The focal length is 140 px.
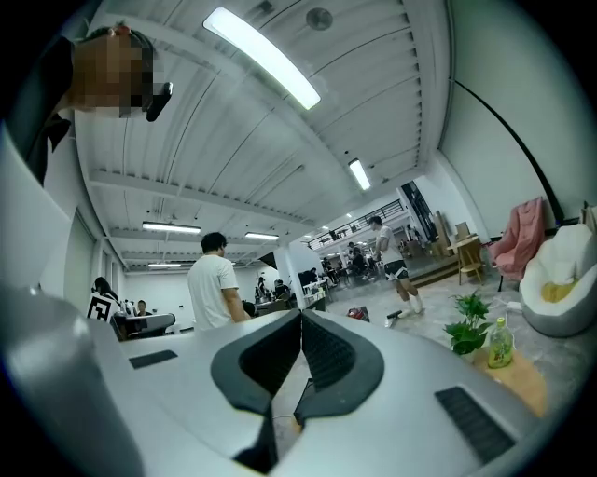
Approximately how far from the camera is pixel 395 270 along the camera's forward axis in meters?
1.751

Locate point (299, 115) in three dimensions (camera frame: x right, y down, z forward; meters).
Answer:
(-0.005, -1.574, 1.427)

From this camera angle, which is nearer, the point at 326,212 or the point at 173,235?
the point at 173,235

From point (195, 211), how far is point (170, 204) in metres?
0.549

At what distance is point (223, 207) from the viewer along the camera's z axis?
2.431 meters

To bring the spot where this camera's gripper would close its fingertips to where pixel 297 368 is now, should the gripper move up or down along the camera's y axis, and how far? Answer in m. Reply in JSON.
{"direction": "down", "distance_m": 1.500}

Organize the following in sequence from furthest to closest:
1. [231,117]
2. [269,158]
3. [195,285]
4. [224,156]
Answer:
[269,158], [224,156], [231,117], [195,285]

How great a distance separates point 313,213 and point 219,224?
8.975 feet

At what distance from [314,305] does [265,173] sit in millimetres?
2311

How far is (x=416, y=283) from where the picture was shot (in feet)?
8.675

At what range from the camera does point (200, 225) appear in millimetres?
3075

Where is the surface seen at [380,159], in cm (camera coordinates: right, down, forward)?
(172.9, -174.8, 257.9)

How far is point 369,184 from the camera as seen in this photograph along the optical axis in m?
2.837

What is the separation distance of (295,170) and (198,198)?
5.793ft

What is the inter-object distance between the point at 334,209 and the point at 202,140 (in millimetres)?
3837

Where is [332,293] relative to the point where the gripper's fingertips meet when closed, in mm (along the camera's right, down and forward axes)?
(1100, 1775, 4453)

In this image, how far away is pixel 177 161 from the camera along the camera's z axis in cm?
142.9

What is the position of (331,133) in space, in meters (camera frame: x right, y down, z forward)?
(0.470, -1.604, 1.800)

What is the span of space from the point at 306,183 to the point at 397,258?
2.206m

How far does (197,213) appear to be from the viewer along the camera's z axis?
2.624 m

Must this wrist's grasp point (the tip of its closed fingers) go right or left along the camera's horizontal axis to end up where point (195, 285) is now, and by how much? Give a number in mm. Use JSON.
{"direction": "left", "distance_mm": 771}

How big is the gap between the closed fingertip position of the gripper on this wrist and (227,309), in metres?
1.016

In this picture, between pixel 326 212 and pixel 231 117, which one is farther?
pixel 326 212

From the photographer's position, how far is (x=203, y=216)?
280.6cm

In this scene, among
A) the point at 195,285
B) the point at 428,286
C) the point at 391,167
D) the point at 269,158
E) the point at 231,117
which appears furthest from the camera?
the point at 391,167

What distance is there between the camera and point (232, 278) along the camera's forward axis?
36.48 inches
